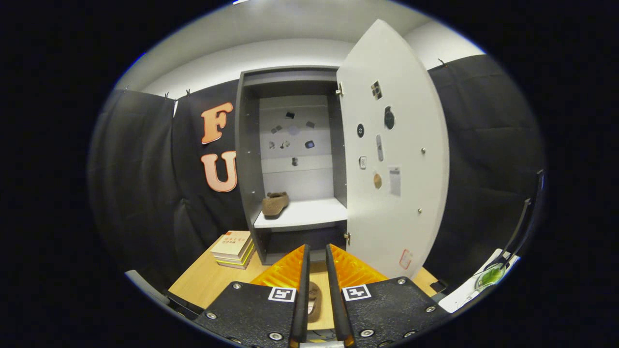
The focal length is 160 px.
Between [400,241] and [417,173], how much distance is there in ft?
0.457

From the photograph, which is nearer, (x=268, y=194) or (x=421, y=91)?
(x=421, y=91)

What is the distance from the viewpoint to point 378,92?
9.62 inches

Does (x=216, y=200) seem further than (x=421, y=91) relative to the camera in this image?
Yes

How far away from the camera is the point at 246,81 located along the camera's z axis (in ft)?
1.310

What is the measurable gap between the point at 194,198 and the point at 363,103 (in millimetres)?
1181

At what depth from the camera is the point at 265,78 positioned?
41.0 centimetres

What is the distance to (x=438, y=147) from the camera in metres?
0.143

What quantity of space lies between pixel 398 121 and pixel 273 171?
2.021 feet

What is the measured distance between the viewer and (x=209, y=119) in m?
0.836

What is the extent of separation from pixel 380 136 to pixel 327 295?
58.2cm

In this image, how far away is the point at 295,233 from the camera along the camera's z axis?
74.2cm

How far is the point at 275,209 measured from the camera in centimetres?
51.3

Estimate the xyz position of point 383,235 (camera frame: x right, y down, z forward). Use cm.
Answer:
(14.4, 12.9, 28.6)

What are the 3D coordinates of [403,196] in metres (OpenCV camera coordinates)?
(0.145, 0.030, 0.227)

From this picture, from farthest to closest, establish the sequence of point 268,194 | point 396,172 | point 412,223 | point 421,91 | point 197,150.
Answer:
point 197,150
point 268,194
point 396,172
point 412,223
point 421,91

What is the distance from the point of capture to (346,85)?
374 mm

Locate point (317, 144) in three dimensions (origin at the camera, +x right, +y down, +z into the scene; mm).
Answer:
(18, -196, 743)

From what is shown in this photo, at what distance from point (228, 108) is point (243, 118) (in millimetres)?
604

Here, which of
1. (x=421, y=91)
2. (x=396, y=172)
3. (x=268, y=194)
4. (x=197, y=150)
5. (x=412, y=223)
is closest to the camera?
(x=421, y=91)

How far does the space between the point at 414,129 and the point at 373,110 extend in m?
0.130

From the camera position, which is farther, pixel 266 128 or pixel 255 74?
pixel 266 128

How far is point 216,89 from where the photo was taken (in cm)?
80.9
